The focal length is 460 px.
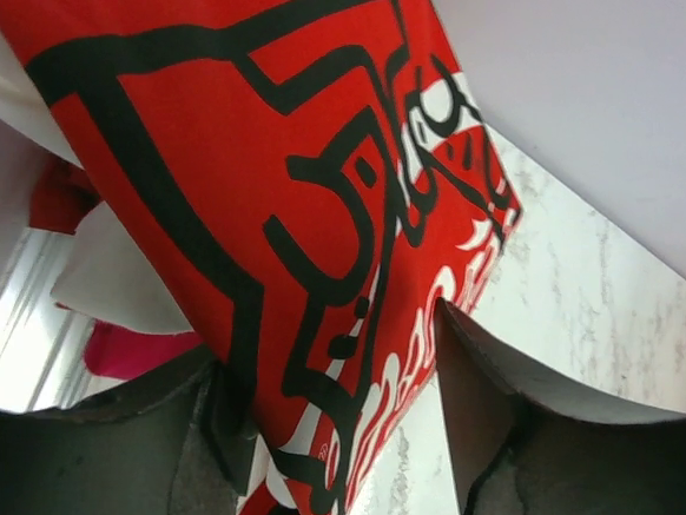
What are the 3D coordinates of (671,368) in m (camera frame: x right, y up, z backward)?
(0.470, -0.159, -0.647)

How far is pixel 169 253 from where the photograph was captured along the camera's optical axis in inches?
4.01

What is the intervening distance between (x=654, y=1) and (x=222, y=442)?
1.099ft

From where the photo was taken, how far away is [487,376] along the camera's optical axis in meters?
0.09

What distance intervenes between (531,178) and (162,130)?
0.45m

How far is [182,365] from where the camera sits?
0.09 meters

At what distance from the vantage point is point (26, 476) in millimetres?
47

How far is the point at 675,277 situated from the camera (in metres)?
0.65

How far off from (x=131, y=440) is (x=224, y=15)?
0.311 feet

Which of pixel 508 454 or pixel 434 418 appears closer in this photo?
pixel 508 454

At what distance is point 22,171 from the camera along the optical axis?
253 mm

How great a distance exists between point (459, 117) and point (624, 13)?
17.7cm

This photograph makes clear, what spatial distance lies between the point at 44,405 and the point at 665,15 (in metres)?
0.43

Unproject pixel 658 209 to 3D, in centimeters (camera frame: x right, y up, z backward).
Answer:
(35.3, 5.4, -50.6)

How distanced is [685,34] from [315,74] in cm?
28.6

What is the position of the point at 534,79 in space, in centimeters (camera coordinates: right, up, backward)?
(15.6, 14.5, -37.0)

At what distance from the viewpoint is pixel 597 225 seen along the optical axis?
0.54 meters

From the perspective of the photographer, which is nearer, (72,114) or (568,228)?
(72,114)

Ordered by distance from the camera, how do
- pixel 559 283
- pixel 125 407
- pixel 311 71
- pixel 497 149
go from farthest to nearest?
pixel 559 283 > pixel 497 149 > pixel 311 71 > pixel 125 407

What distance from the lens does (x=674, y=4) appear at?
0.27 meters

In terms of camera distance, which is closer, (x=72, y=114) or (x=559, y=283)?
(x=72, y=114)

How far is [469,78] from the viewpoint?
39.1cm

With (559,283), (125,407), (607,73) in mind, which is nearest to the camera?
(125,407)
